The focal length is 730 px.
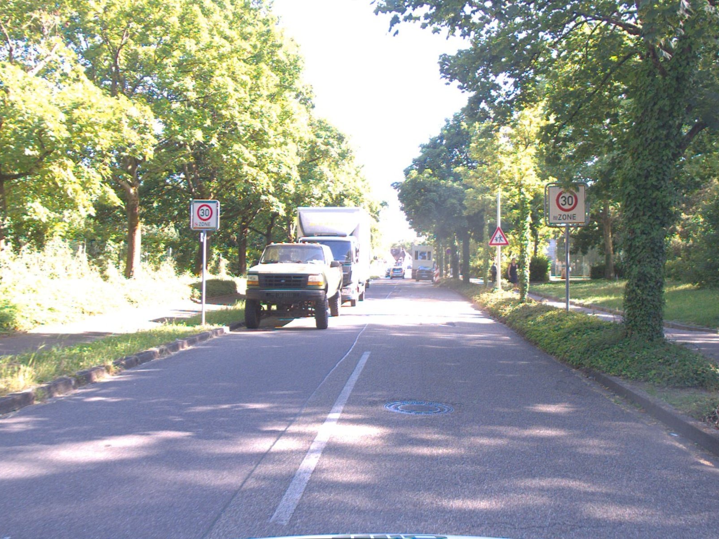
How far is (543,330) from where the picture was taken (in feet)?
49.4

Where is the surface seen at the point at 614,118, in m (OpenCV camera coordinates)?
(4.66, -2.63, 13.33)

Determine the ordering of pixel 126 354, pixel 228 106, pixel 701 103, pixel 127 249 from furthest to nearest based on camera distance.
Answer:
1. pixel 127 249
2. pixel 228 106
3. pixel 701 103
4. pixel 126 354

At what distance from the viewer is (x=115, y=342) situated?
13.3m

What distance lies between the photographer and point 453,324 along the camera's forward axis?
19364 millimetres

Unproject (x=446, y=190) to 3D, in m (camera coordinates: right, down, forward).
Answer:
(5.31, -4.60, 44.42)

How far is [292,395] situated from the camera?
8558mm

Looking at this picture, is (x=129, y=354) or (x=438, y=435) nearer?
(x=438, y=435)

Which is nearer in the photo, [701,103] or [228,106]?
[701,103]

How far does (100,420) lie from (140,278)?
696 inches

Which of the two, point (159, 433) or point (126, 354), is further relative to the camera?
point (126, 354)

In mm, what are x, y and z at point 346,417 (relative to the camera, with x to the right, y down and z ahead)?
(-130, 1410, 7273)

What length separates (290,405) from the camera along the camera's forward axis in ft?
25.9

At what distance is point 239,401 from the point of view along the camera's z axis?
8.26 meters

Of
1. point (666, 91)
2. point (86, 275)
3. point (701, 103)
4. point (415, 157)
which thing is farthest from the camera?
point (415, 157)

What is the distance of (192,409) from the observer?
7.75 m

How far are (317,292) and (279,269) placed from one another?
104 centimetres

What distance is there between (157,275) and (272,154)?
7357mm

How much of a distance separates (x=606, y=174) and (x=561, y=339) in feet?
9.99

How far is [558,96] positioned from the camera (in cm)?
1289

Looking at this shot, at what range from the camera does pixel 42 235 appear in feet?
62.9

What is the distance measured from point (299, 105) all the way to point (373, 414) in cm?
2034

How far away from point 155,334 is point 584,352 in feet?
27.5
